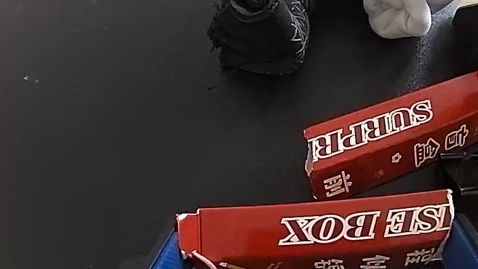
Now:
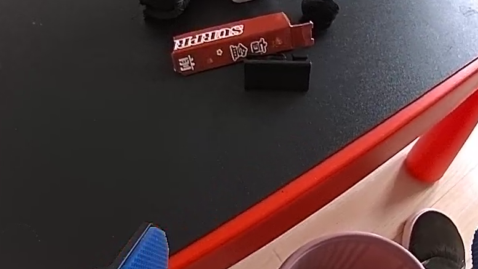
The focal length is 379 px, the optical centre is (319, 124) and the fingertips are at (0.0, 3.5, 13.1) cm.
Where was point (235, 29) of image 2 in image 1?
[419, 111]
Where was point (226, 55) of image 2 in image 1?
[407, 161]
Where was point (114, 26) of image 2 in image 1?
[174, 88]
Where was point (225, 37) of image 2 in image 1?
[405, 130]
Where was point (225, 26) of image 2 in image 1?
[399, 105]
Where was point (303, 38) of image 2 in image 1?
out of view
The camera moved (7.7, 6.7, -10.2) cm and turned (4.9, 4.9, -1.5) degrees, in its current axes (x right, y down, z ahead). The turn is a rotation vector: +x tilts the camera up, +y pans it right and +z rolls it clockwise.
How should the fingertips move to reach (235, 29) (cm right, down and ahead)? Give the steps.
Match in image 1: (419, 111)
Lens distortion: small
Without the rotation = (419, 111) rotated by (-4.9, -4.9, 1.5) degrees = (385, 146)
Parallax in x = 385 - 235 = 150 px
Pixels from centre = 385 - 319 = 66 px
Depth = (focal length × move right - pixels from centre × move ahead) / parallax = (379 × 7.7 - 66 × (-10.2)) / 150 = (2918.3 - (-673.2)) / 150 = 3591.5 / 150 = 23.9 cm
Right of the camera ≈ -5.5 cm
Down from the camera ≈ -6.2 cm
Offset = (right, down, depth) - fingertips = (-5.5, -6.2, 23.9) - (0.0, 3.5, 13.1) = (-5.5, -9.7, 10.8) cm
If I closed now, would that point be between the fingertips? no
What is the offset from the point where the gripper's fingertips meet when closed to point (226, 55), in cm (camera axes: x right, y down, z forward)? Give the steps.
Match in image 1: (407, 161)
Lens distortion: small
Without the rotation = (407, 161) rotated by (-4.9, -4.9, 1.5) degrees = (373, 195)
Parallax in x = 373 - 226 = 147 px
Pixels from centre = 373 - 319 = 54 px
Depth = (focal length × move right - pixels from centre × move ahead) / parallax = (379 × 7.7 - 54 × (-10.2)) / 147 = (2918.3 - (-550.8)) / 147 = 3469.1 / 147 = 23.6 cm
Right of the camera ≈ -6.0 cm
Down from the camera ≈ -4.4 cm
Offset = (right, down, depth) - fingertips = (-6.0, -4.4, 23.6) - (0.0, 3.5, 13.1) = (-6.0, -7.9, 10.5) cm
If I closed now, would that point be between the fingertips? no
